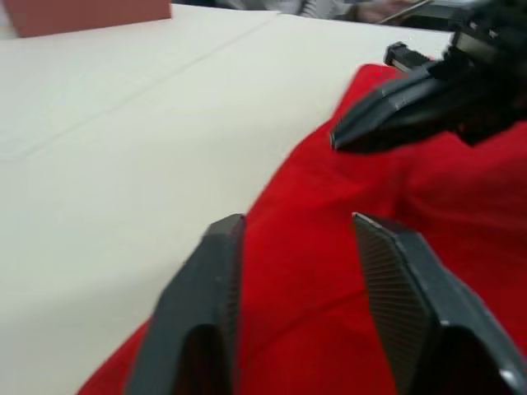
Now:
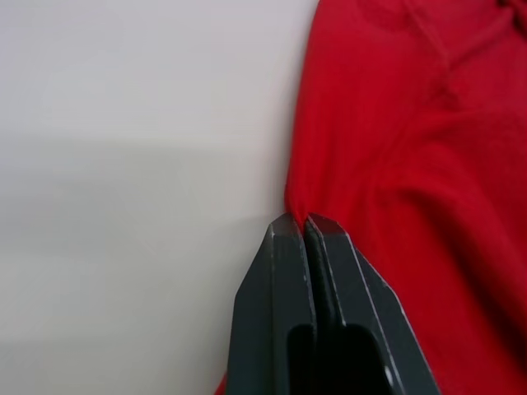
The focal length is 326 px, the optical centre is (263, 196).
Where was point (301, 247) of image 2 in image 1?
on the gripper
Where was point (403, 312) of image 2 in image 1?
on the gripper
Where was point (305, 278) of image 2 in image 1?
on the gripper
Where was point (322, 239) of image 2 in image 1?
on the gripper
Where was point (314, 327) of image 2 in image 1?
on the gripper
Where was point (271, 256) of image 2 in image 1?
on the gripper
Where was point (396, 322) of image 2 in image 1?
on the gripper
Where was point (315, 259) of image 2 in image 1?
on the gripper
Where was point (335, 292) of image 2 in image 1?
on the gripper
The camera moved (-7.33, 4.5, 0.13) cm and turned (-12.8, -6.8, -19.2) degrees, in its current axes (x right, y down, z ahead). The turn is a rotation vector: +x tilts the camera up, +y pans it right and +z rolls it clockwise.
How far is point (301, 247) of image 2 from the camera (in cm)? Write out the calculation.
Same point in image 1: it moves with the camera, so can't triangulate
Depth by eye ≈ 7.0 cm
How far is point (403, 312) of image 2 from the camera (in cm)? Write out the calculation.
Same point in image 1: it moves with the camera, so can't triangulate
Depth by eye ≈ 6.0 cm
